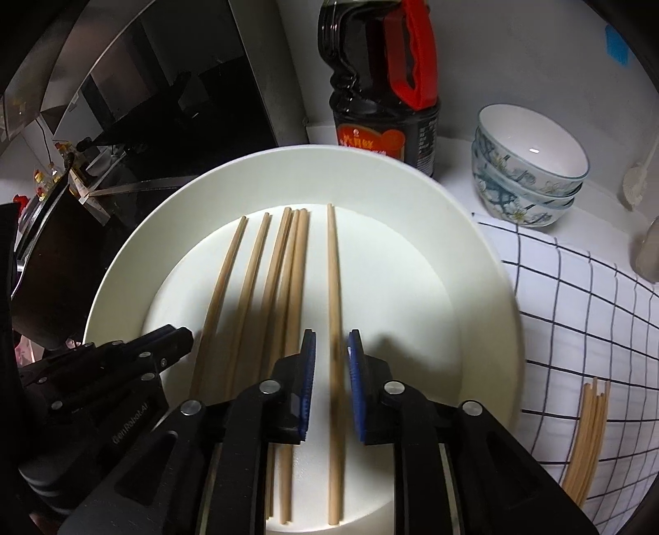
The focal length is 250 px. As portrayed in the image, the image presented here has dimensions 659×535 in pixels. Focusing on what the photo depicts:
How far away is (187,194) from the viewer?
19.3 cm

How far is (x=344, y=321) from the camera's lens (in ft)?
0.552

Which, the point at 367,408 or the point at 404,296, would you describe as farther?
the point at 404,296

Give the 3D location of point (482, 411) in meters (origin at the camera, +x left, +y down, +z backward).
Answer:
(-0.048, 0.042, -0.062)

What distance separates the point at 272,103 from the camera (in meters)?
0.222

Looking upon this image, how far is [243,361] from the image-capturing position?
0.163m

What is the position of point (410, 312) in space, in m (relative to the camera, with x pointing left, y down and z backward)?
(-0.052, 0.021, -0.163)

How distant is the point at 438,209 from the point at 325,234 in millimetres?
95

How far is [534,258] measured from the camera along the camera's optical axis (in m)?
0.172

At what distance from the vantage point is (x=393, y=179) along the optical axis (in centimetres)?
16.2

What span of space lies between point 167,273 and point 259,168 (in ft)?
0.444

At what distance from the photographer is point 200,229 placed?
0.221 m

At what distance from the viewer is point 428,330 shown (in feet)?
0.507

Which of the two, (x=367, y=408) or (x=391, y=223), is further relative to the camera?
(x=391, y=223)

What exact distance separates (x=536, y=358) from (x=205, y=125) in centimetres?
42.7

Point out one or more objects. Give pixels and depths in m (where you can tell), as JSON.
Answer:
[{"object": "soy sauce bottle", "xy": [383, 82], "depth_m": 0.152}, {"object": "checked cloth", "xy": [576, 308]}, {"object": "white plate", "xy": [473, 255], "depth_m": 0.123}]

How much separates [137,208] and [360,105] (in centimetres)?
44.8

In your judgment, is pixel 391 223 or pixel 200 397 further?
pixel 391 223
